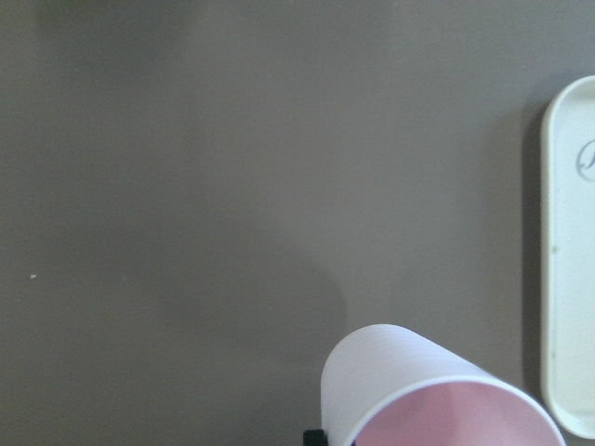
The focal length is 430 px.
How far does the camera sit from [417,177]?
0.856ft

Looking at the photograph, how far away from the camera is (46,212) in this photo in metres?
0.24

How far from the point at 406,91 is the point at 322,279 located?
12.4cm

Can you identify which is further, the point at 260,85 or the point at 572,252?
the point at 572,252

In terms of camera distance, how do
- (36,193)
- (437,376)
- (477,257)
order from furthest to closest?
(477,257) → (36,193) → (437,376)

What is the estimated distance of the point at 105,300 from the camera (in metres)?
0.24

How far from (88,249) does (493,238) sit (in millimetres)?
238

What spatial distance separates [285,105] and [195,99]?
0.05 meters

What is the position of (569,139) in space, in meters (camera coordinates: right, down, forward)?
(0.170, -0.054, 0.270)

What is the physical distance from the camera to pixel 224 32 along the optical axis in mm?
248

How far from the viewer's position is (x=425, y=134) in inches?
10.30

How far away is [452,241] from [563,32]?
152mm

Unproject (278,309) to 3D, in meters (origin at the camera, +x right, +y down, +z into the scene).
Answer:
(-0.011, 0.049, 0.251)

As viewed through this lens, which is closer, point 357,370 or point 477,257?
point 357,370

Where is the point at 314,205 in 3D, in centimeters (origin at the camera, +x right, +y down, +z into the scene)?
(1.0, -1.2, 25.4)

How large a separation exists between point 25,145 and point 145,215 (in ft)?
0.24

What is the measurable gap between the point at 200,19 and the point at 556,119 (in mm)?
223

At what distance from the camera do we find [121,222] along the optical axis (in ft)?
0.79

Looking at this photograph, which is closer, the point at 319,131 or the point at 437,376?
the point at 437,376

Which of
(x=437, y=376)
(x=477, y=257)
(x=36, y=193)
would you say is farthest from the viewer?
(x=477, y=257)

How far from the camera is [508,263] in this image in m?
0.27

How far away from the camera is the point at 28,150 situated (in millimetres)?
236

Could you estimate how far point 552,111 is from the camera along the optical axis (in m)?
0.27
